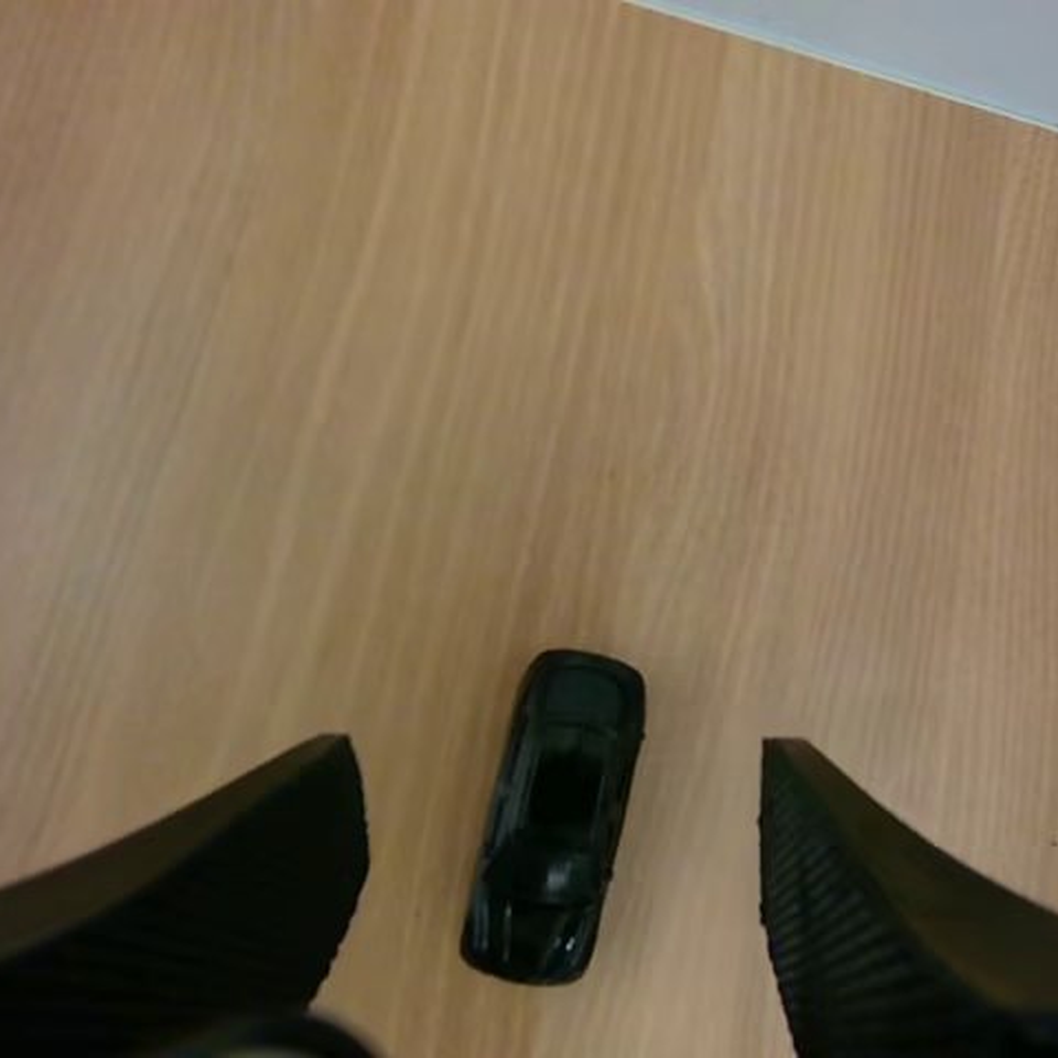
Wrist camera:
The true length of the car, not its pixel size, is 6.6 cm.
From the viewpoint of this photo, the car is 16.8 cm away.
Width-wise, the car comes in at 2.7 cm.
